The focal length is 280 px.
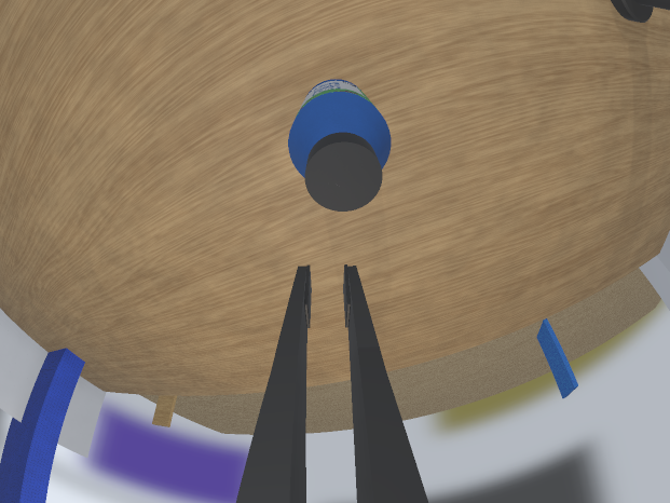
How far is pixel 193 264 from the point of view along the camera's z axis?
0.309m

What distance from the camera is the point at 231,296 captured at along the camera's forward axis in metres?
0.347

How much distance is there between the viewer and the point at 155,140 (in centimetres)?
20.6

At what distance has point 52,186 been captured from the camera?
0.217m

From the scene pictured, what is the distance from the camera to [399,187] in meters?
0.250

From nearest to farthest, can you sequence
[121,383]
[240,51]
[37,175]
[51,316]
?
1. [240,51]
2. [37,175]
3. [51,316]
4. [121,383]

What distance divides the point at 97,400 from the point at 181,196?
1.234 metres

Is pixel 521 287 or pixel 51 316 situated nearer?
pixel 521 287

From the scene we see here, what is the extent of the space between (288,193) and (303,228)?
0.042 metres

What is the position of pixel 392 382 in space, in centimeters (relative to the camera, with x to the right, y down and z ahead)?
(57.5, 132.7, 253.5)

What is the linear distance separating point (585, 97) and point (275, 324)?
49.1 cm

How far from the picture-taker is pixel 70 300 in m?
0.372

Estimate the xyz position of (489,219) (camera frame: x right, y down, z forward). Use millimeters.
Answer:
(173, -35, 275)

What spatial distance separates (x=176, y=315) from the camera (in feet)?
1.249

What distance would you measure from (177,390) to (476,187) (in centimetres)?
83.8

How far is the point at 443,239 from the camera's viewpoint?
0.292 m

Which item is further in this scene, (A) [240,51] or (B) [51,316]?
(B) [51,316]

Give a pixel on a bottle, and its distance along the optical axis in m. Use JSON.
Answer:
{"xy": [340, 155], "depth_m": 0.097}
